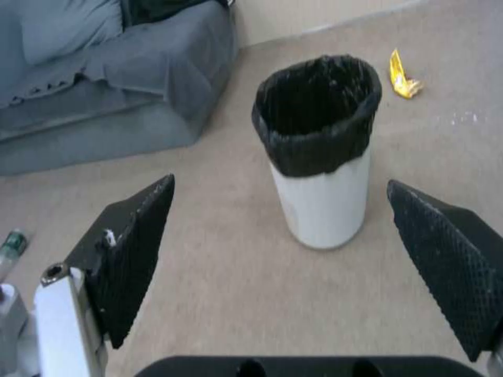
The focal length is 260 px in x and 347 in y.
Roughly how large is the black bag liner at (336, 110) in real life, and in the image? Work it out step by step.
Physical size ~ 20.8 cm
Edge pixels: (260, 136), (381, 96)
Size in the image = sqrt((381 - 260)**2 + (136 - 96)**2) = 127 px
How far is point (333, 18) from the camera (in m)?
1.341
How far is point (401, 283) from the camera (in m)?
0.485
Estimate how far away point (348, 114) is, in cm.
57.2
